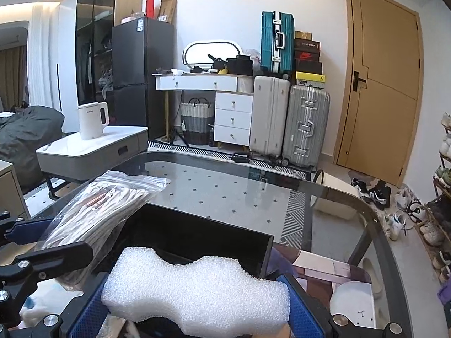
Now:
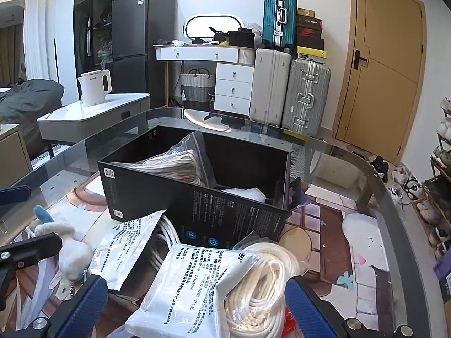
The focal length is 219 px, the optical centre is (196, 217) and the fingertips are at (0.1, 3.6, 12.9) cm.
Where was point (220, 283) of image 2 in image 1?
out of view
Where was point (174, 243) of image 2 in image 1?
out of view
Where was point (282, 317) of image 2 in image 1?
out of view
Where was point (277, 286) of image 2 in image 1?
out of view
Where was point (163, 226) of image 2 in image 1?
[129, 328]
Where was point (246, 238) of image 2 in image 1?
out of view
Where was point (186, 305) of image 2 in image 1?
out of view
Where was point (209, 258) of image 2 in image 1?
out of view
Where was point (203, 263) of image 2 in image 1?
out of view
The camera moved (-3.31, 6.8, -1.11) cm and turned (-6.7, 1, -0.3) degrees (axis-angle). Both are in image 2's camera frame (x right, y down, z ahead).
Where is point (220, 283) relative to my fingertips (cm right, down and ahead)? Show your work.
In image 1: out of view, so can't triangulate
Depth by eye ≈ 12.0 cm
Right of the camera ≈ 1.4 cm
Down from the camera ≈ 3.8 cm
Offset = (right, down, depth) - fingertips = (1.4, 3.8, 12.0) - (0.1, 3.6, 12.9) = (1.3, 0.2, -0.9) cm
Between the fingers? yes
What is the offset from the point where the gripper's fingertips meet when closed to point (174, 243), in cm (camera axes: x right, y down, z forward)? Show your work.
In image 1: out of view, so can't triangulate
Depth by eye ≈ 16.8 cm
Right of the camera = (x - centre x) × depth / focal length = (174 - 196) × 16.8 / 219 = -1.7 cm
Down from the camera = (y - centre y) × depth / focal length = (243 - 217) × 16.8 / 219 = 2.0 cm
Offset = (right, down, depth) - fingertips = (-1.7, 2.0, 16.8) - (0.1, 3.6, 12.9) = (-1.8, -1.6, 3.9) cm
Between the fingers? no
